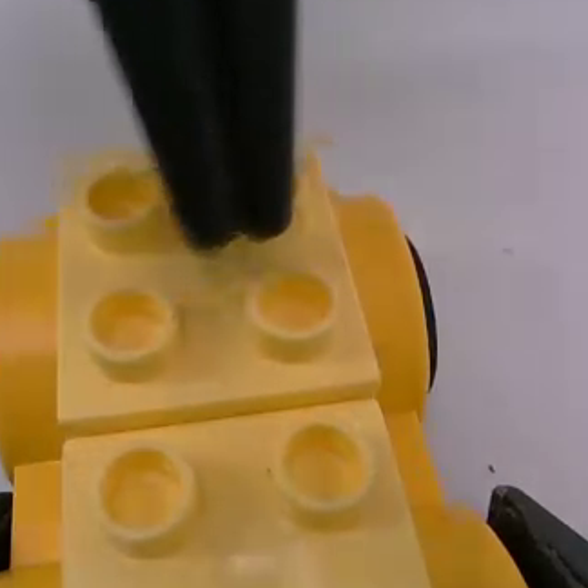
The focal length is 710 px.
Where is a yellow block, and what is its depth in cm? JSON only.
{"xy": [242, 554], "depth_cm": 6.4}
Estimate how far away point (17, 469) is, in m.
0.09
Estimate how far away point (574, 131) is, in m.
0.15
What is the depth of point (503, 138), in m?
0.15
